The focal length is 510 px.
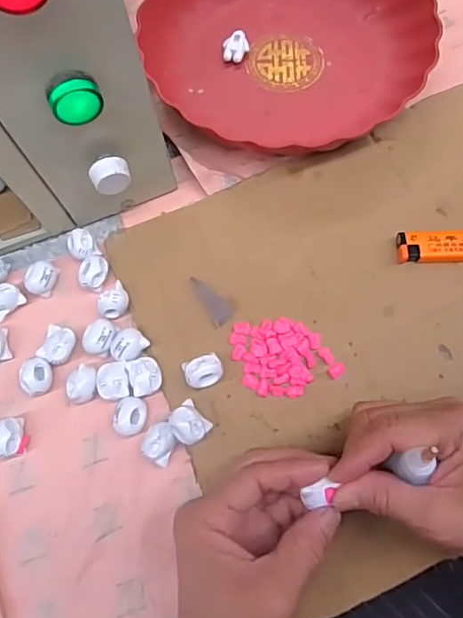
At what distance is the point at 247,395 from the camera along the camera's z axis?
1.166ft

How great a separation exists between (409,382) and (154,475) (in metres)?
0.184

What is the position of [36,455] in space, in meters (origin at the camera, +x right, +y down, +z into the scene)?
(-0.132, 0.097, 0.360)

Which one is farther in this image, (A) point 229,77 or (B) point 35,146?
(A) point 229,77

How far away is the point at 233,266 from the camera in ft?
1.243

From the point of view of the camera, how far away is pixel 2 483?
353mm

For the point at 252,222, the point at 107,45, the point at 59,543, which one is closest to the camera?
the point at 107,45

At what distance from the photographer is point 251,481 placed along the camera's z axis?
292 millimetres

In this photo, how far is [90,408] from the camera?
0.367m

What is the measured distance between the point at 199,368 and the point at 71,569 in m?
0.145

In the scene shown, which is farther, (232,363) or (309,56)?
(309,56)

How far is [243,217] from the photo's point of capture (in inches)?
15.42

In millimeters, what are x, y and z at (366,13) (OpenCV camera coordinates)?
(127, -278, 451)

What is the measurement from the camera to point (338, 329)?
36.9 cm

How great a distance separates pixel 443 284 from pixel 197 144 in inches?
8.91

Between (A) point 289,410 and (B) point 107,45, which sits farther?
(A) point 289,410

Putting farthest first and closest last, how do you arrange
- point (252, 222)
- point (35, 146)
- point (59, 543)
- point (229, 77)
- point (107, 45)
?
1. point (229, 77)
2. point (252, 222)
3. point (59, 543)
4. point (35, 146)
5. point (107, 45)

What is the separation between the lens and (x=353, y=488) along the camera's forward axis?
28.7 centimetres

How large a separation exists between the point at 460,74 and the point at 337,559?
1.297 ft

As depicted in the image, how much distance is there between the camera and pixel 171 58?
444mm

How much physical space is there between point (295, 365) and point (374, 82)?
254 mm

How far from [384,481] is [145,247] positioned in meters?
0.230

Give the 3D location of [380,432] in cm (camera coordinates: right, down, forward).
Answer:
(8.0, 6.5, 28.1)
